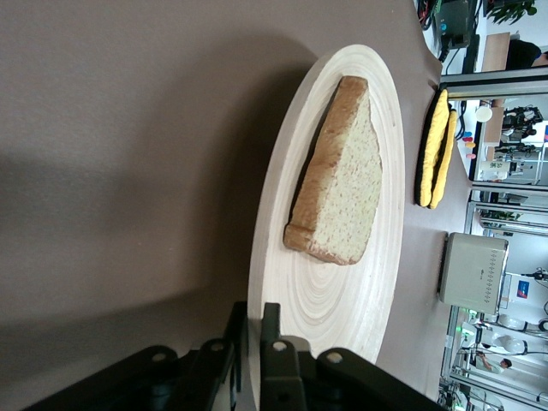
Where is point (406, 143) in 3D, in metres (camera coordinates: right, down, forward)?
(0.209, -0.106, 0.534)

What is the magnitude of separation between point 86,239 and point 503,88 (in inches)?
28.49

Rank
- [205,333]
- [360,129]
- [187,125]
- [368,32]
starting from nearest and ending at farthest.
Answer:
[187,125]
[205,333]
[360,129]
[368,32]

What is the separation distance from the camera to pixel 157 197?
158 mm

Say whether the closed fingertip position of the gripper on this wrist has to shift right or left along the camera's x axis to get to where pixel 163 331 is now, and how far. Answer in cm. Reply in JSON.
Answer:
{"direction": "left", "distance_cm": 4.8}

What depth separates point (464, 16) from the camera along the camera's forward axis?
1.972ft

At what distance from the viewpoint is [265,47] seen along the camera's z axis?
0.697ft

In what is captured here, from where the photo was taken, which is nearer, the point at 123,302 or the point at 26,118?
the point at 26,118

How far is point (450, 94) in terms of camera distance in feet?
2.15

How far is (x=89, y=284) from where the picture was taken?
136 mm

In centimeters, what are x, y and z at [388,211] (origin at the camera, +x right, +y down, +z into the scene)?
(12.2, 0.2, 36.2)

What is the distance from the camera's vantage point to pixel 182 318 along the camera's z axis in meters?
0.18

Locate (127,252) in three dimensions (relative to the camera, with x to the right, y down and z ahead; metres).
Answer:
(-0.067, 0.019, 0.149)

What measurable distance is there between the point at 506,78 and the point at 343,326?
1.904 feet

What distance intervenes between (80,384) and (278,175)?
10.3 centimetres

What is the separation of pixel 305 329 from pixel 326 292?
0.146ft

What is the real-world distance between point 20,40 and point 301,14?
19.0 cm

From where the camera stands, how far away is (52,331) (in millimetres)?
127

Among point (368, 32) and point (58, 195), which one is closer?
point (58, 195)

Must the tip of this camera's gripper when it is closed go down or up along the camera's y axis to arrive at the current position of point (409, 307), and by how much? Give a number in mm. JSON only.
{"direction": "down", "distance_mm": 158}

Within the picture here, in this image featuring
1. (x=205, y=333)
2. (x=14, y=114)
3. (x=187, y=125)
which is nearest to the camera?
(x=14, y=114)

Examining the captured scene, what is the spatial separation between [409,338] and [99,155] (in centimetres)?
82.6

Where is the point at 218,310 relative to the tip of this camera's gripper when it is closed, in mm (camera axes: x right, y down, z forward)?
(-25, 0, 40)

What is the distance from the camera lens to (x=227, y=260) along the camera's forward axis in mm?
205

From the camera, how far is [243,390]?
23.6cm

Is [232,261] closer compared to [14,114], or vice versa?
[14,114]

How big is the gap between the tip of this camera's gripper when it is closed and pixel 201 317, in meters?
0.04
